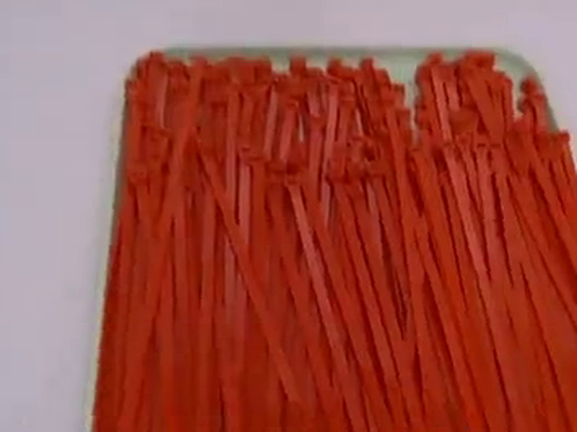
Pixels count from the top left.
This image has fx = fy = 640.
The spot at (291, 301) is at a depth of 31.7 cm.
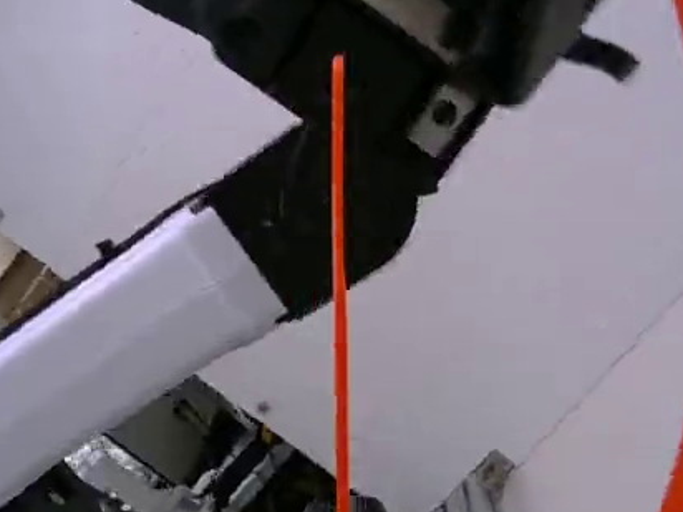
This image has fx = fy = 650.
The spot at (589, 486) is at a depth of 65.8 cm.
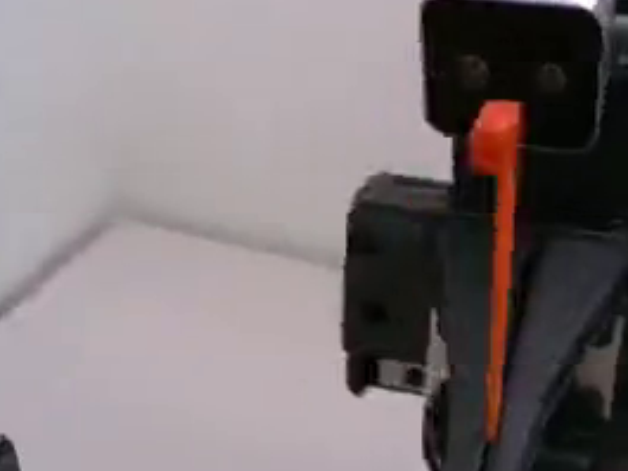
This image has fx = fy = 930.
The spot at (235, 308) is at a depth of 99.7 cm.
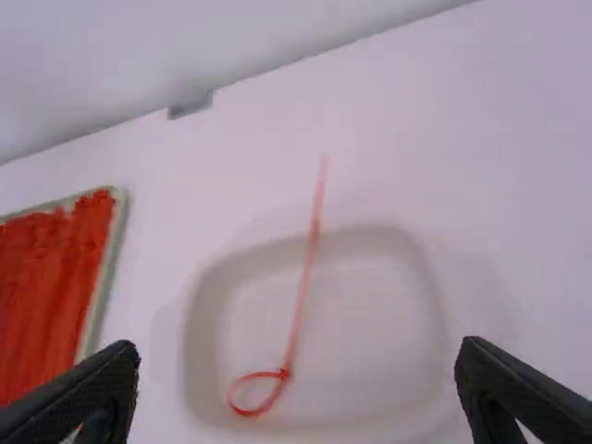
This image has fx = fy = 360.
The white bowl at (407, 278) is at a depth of 25.9 cm.
